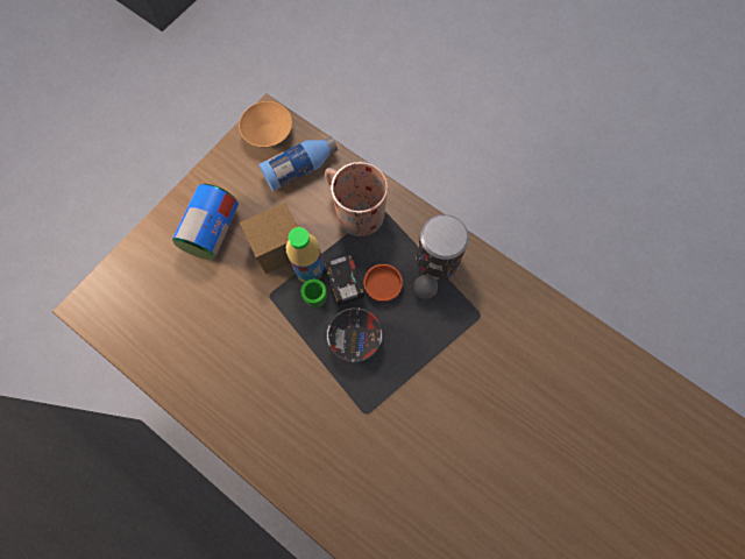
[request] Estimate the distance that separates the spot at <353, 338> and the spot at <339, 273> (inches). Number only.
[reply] 4.3
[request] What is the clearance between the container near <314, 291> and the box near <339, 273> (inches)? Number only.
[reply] 0.4
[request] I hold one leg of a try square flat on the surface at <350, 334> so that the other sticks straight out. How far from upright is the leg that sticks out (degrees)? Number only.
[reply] 0
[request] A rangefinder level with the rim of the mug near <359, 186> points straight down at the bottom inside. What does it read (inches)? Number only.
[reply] 4.0
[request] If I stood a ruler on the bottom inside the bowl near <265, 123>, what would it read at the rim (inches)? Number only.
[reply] 1.2
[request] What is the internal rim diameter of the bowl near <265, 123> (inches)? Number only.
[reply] 3.7
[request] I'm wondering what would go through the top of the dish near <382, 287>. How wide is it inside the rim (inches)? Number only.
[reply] 2.3
